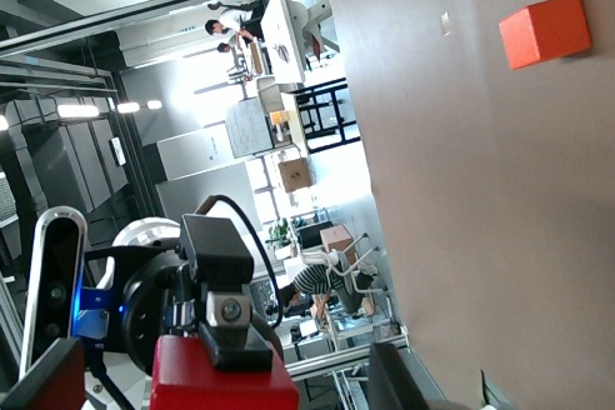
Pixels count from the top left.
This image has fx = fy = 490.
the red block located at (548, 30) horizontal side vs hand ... right
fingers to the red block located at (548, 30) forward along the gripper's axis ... 27.7 centimetres
